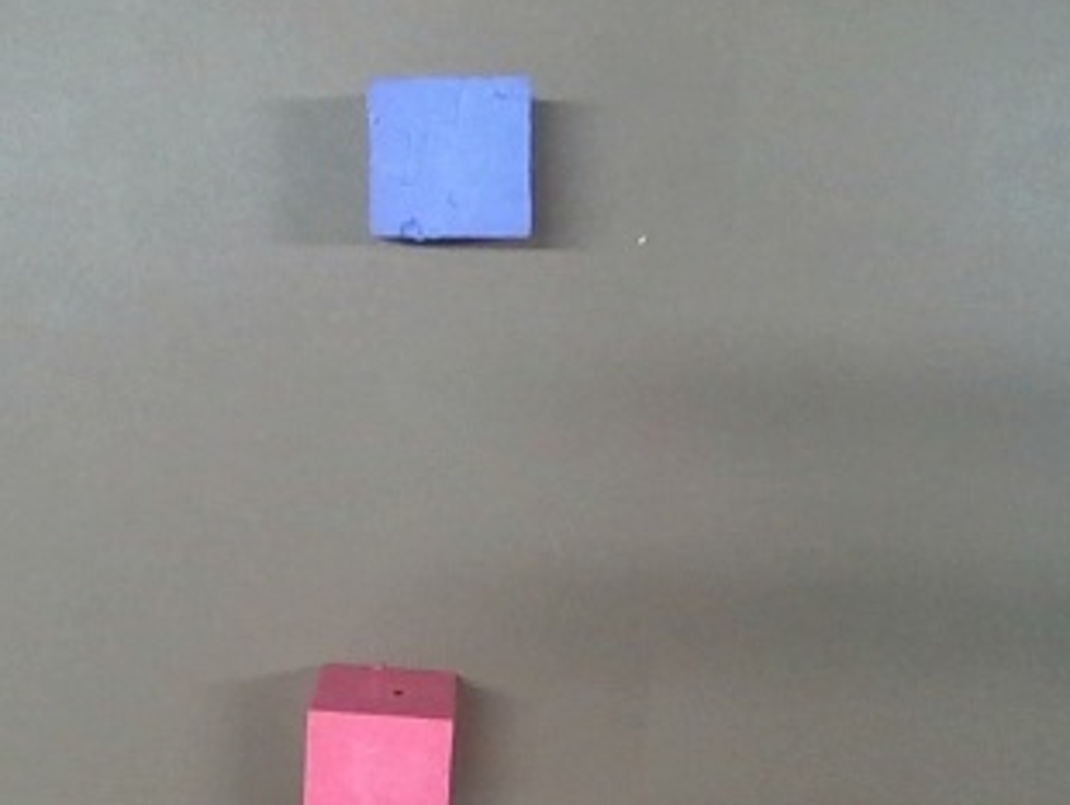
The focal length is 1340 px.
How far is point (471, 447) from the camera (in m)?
0.583
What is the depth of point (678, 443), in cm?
58.2
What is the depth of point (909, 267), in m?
0.567
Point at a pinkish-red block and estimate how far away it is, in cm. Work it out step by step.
Location: (384, 720)
Opposite edges: (309, 753), (450, 764)
Size in the image = sqrt((450 - 309)^2 + (764 - 753)^2) = 141 px
Actual size ≈ 5.8 cm
Distance from the camera = focal length * actual size / size in the image = 1340 * 5.8 / 141 = 55.1 cm
